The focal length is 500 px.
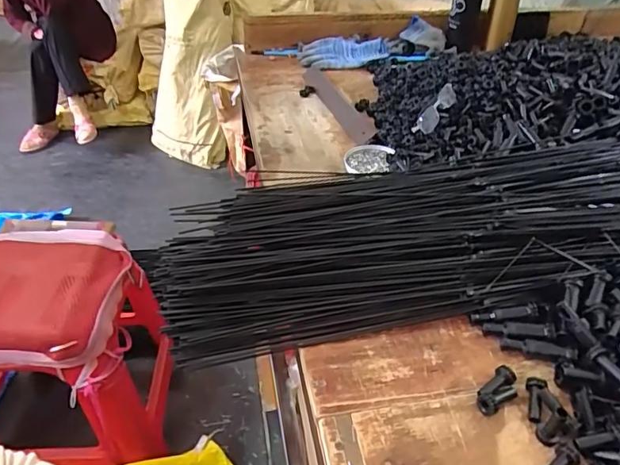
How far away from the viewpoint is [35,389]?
4.327ft

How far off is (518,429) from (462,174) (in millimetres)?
297

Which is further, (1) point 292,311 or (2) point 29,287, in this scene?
(2) point 29,287

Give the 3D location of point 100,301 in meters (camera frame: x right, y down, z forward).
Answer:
(-0.370, 0.120, 0.889)

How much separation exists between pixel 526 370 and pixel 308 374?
0.672 feet

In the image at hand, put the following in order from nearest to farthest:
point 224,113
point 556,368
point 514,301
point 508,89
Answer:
point 556,368 < point 514,301 < point 508,89 < point 224,113

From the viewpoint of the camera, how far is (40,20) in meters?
2.005

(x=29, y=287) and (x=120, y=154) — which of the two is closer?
(x=29, y=287)

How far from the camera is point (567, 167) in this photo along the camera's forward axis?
61.1cm

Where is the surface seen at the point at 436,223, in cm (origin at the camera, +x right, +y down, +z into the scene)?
(14.0, -1.0, 55.6)

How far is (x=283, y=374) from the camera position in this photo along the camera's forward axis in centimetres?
113.0

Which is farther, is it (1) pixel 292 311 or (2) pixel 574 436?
(1) pixel 292 311

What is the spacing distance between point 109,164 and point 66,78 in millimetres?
426

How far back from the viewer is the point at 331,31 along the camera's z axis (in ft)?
3.563

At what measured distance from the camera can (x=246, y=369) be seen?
1291 millimetres

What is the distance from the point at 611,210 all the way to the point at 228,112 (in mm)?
959

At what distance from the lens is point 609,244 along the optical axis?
540 millimetres

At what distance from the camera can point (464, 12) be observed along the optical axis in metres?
1.075

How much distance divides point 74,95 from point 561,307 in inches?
82.32

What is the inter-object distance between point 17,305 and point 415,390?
72.5cm

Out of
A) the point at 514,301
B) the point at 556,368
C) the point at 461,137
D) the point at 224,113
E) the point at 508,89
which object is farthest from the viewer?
the point at 224,113

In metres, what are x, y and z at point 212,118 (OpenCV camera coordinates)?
(-0.374, -0.439, 1.912)

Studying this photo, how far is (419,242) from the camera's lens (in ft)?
1.781
